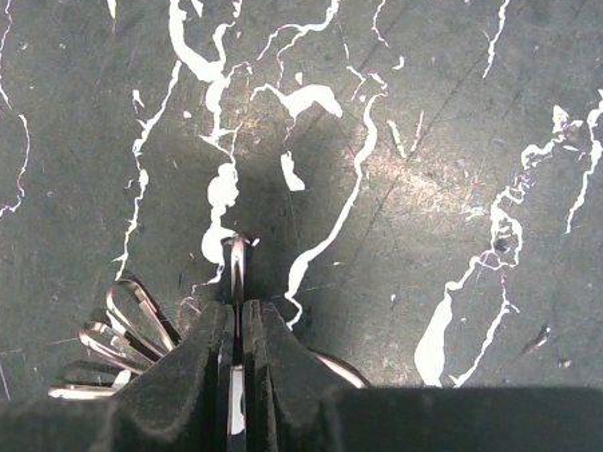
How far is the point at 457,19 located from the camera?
14.5 cm

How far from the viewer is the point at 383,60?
146mm

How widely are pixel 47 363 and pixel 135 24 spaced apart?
0.103 m

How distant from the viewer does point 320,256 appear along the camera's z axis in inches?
5.93

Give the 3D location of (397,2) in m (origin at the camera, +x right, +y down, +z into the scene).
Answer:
(0.025, -0.060, 0.145)

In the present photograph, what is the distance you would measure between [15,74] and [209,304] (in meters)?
0.086

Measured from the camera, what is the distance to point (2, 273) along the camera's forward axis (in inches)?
5.86

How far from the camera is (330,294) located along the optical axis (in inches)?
5.98

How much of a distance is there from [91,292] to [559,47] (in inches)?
5.76

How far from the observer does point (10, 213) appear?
0.483 ft

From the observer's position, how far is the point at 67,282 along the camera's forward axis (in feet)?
0.491

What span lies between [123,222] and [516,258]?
0.112 m

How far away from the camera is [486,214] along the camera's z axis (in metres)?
0.151

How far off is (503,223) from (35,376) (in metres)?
0.145

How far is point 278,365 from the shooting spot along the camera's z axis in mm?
94

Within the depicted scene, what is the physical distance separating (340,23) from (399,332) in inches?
3.44

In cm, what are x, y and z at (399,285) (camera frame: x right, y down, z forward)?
(2.7, 1.7, 15.2)

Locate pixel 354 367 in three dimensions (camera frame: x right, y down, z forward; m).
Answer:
(0.015, 0.041, 0.154)
